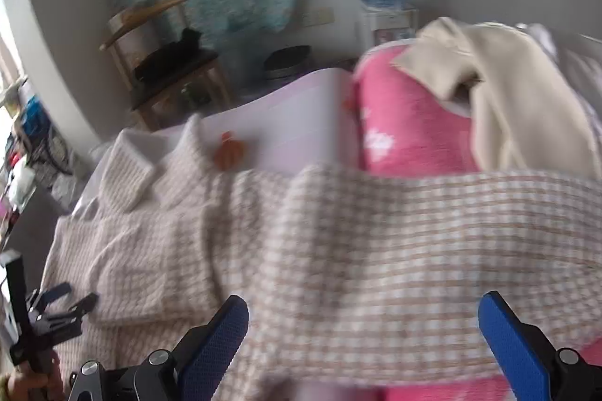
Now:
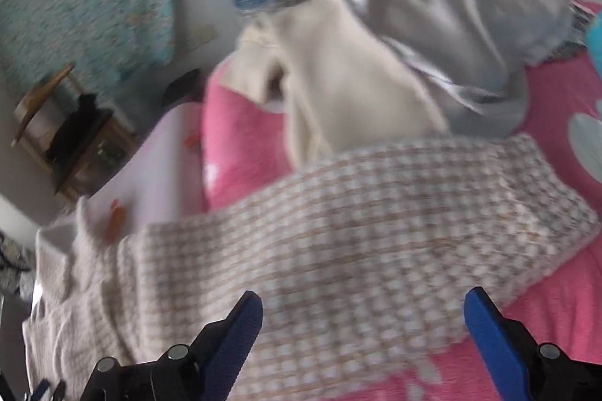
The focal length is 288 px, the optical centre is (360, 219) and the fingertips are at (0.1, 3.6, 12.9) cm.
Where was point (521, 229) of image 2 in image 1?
out of view
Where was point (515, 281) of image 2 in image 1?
out of view
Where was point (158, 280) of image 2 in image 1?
[319, 223]
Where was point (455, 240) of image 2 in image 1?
[597, 265]
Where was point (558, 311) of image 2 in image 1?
out of view
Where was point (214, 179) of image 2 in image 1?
[386, 149]
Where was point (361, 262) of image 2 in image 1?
[541, 262]
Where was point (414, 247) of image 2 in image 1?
[575, 262]
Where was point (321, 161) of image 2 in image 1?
[522, 170]
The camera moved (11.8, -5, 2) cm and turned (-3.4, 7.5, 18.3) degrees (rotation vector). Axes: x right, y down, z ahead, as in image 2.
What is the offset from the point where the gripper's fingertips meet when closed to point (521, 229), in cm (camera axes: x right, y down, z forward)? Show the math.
Match in image 1: out of view, so can't triangulate
Estimated depth ≈ 17.5 cm
Right of the camera ≈ 11.0 cm
Down from the camera ≈ 0.7 cm
Offset = (right, down, depth) - fingertips = (11.0, 0.7, 17.5) - (0.1, 3.6, 12.9) = (10.9, -2.9, 4.6) cm
Between the fingers? no
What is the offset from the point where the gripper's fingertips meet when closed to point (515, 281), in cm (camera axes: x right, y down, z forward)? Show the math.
Match in image 1: out of view, so can't triangulate
Estimated depth ≈ 16.3 cm
Right of the camera ≈ 10.0 cm
Down from the camera ≈ 4.0 cm
Offset = (right, down, depth) - fingertips = (10.0, 4.0, 16.3) - (0.1, 3.6, 12.9) = (9.9, 0.4, 3.4) cm
Between the fingers? no
